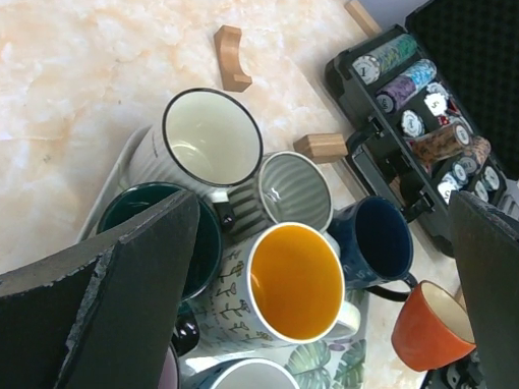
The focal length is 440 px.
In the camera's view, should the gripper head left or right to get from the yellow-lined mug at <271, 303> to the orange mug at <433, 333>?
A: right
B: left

A

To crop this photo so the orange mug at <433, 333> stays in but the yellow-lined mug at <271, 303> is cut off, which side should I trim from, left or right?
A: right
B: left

B

